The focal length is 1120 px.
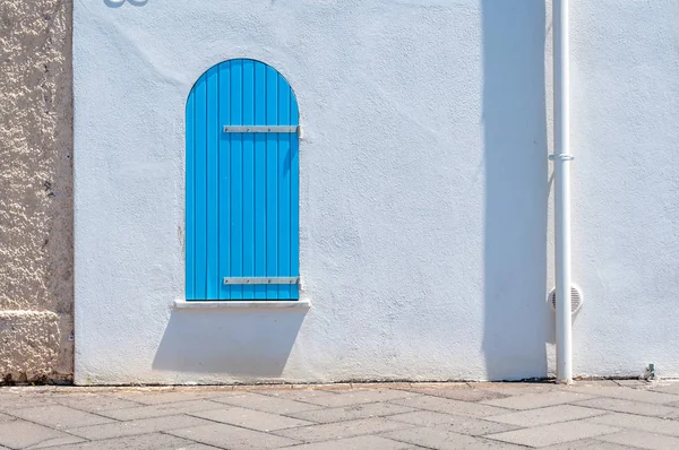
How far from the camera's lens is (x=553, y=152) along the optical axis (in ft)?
25.4

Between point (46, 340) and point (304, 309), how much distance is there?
180 centimetres

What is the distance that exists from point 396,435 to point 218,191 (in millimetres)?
2348

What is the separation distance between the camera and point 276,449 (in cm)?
584

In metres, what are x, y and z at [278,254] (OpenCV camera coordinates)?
(-0.42, 0.21, 7.70)

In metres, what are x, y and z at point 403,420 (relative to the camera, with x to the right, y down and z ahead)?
(0.38, 1.15, 6.59)

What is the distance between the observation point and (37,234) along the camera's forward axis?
25.2ft

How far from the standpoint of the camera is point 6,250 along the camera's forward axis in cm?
769

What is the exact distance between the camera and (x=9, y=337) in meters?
7.70

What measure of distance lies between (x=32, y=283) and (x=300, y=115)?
2.18 meters

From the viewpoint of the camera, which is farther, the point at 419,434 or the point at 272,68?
the point at 272,68

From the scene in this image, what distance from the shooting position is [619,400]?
23.4ft

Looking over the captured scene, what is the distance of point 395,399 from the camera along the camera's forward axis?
7219 mm

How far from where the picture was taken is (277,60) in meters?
7.70

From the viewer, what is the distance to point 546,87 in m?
7.81

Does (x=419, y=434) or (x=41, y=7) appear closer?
(x=419, y=434)

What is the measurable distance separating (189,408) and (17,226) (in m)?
1.86

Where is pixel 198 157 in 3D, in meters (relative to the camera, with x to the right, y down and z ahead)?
(-0.97, -0.46, 7.67)

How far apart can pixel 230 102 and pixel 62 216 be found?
1.40 meters

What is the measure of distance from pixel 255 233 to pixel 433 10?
6.52 ft
